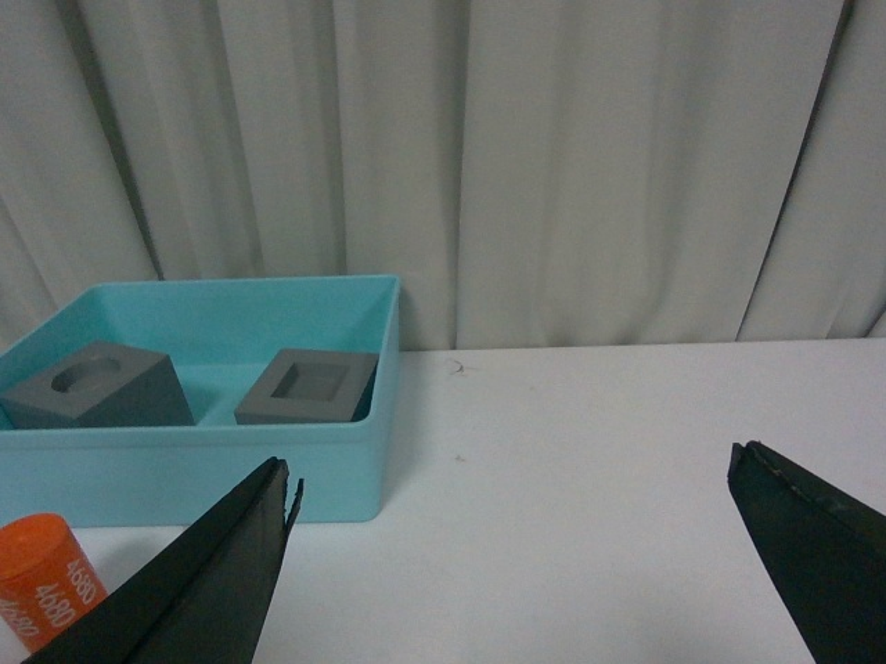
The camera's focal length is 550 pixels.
1. Suppose a robot must pull the recessed cube at 105,383, not push it, so it ends up further off-centre in the image. Which side of the recessed cube at 105,383 should the gripper hold, right or left?
left
2. Pulling a blind down over this picture from the top, which disappears first: the orange cylinder at 50,587 or the recessed cube at 105,383?
the recessed cube
3. Ranking the objects by how close they appear to the image's bottom edge, closest first, does the recessed cube at 105,383 rank above the orange cylinder at 50,587?
no
